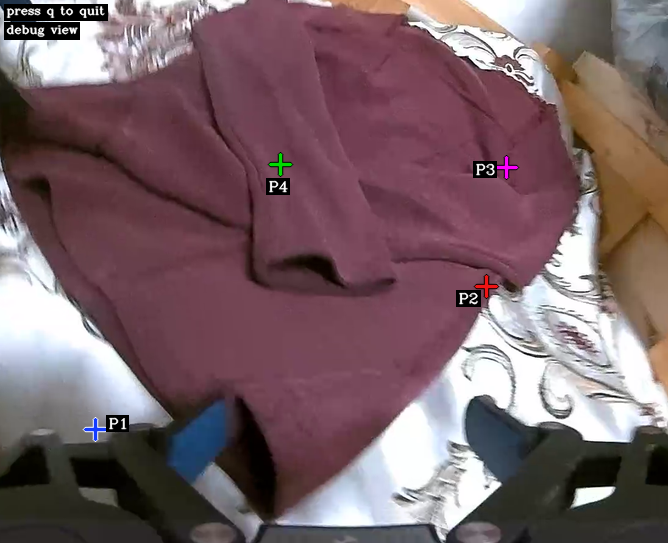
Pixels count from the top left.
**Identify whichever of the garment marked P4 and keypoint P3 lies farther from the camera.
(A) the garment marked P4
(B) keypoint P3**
(B)

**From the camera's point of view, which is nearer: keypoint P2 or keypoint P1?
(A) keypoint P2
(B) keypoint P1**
(B)

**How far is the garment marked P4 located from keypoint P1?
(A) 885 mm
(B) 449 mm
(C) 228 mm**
(C)

